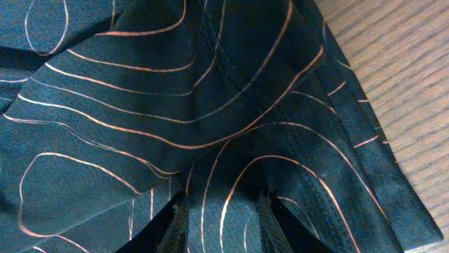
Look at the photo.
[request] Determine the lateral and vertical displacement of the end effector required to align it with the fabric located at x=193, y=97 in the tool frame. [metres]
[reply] It's 0.011 metres to the left and 0.045 metres up in the gripper's frame.
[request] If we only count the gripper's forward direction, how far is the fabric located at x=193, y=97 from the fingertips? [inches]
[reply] That'd be 0.4 inches.
